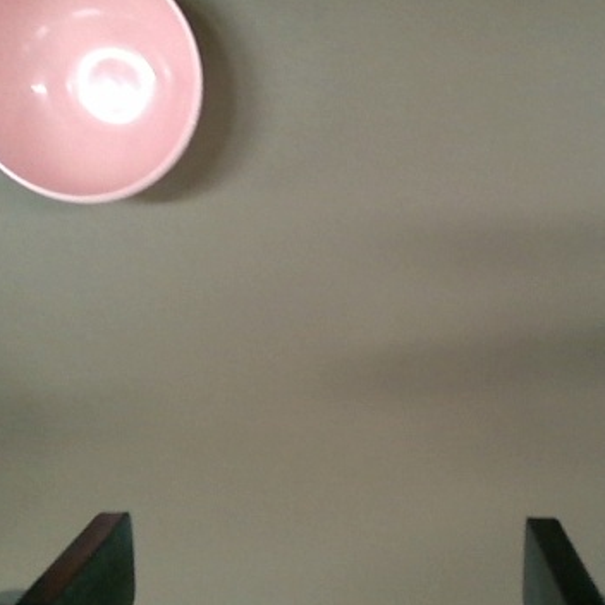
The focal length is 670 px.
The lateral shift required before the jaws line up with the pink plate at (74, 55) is 170 mm left.
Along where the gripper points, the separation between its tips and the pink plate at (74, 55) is 258 mm.
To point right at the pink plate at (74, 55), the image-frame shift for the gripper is up.
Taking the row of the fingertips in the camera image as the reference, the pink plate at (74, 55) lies above it.
